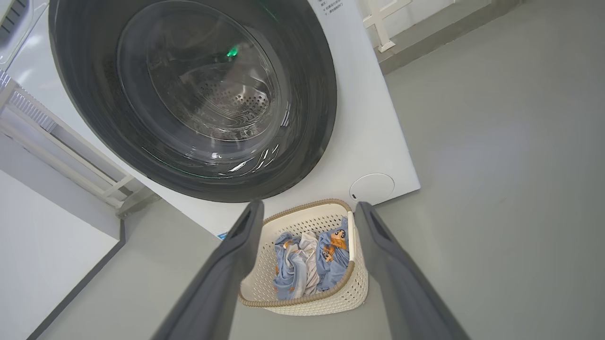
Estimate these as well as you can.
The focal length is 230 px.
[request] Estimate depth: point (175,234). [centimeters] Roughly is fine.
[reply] 108 cm
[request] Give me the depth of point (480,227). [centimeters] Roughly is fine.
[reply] 43 cm
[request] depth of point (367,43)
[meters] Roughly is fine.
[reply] 0.35 m
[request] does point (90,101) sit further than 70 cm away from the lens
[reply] No
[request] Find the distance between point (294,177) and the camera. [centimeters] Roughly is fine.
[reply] 47 cm
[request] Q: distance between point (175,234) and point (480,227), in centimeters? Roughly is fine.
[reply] 114 cm
